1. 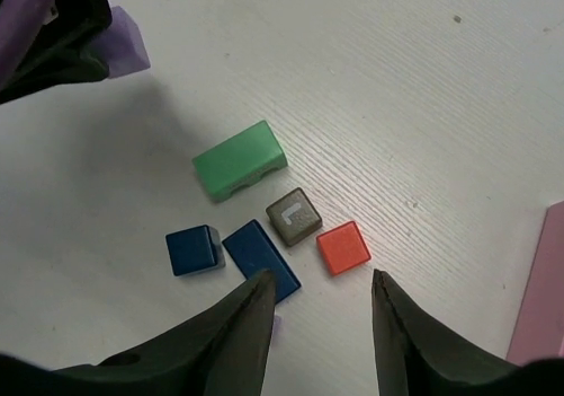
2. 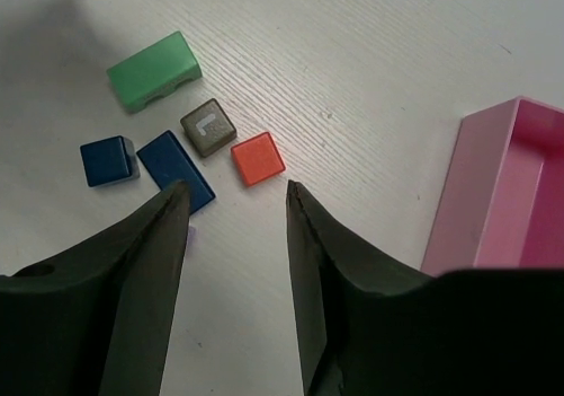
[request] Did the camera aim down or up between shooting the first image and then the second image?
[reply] down
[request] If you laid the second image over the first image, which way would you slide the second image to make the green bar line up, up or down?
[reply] down
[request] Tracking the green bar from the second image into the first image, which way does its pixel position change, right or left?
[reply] right
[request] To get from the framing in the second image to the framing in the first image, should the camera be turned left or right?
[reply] left
